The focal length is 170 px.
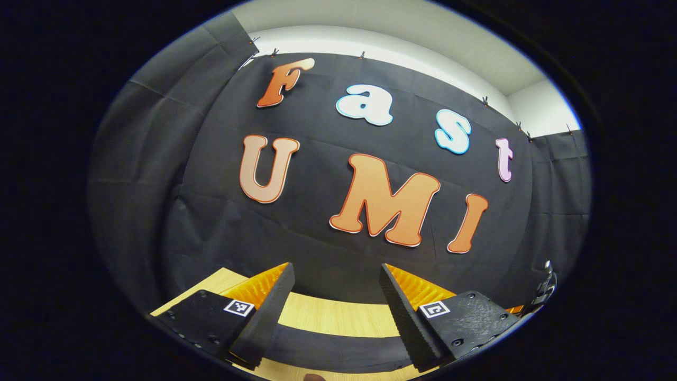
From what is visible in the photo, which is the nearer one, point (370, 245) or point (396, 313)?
point (396, 313)

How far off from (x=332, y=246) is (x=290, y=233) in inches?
7.18

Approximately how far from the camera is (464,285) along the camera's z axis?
0.564 meters

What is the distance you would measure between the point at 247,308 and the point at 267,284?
4.0 centimetres

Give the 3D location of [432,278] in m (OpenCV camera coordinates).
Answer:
(0.423, 0.429, 0.592)

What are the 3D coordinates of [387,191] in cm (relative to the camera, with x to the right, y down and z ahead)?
(17.4, -1.3, 59.0)

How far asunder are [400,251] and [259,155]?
2.460 ft

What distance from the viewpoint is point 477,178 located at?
0.549 metres

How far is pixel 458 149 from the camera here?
0.555 metres

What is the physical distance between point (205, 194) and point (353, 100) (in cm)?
84.3

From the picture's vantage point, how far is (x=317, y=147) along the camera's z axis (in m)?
0.623

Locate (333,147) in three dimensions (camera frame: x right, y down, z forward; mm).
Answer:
(-20, -201, 613)

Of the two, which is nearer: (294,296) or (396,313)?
(396,313)

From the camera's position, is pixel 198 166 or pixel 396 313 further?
pixel 198 166

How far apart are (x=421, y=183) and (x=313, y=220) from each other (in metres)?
0.437

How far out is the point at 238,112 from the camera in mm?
645

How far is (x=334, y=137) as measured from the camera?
61.4cm

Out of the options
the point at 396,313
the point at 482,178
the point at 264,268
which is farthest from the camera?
the point at 264,268

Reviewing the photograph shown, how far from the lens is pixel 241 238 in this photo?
2.312 feet

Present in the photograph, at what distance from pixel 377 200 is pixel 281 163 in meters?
0.415

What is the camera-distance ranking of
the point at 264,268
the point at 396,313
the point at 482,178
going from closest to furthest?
the point at 396,313
the point at 482,178
the point at 264,268

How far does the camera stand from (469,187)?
1.831ft

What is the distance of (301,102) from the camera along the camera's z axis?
62.9 cm
